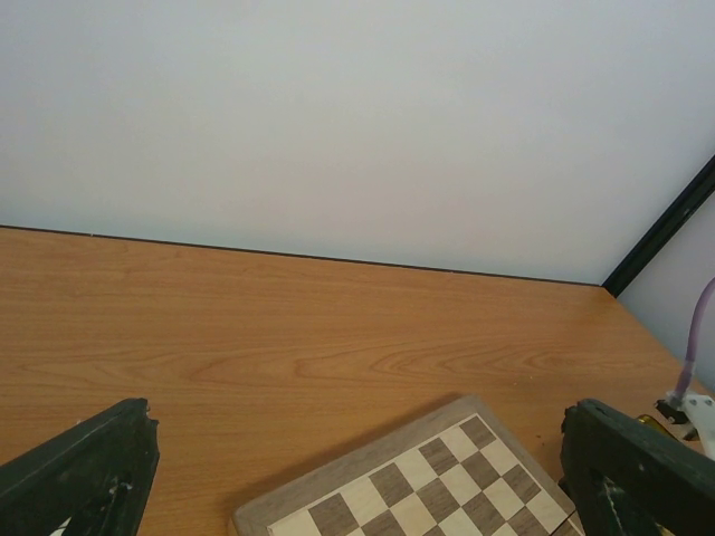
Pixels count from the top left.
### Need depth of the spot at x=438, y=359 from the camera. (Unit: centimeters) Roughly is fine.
55 centimeters

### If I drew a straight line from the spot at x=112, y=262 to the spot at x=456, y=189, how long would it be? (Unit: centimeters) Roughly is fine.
47 centimeters

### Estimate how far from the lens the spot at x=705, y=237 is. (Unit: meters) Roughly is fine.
0.78 meters

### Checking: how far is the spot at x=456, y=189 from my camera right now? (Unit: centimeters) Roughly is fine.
65 centimeters

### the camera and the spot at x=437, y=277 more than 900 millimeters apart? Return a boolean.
false

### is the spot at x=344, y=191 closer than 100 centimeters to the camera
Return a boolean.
true

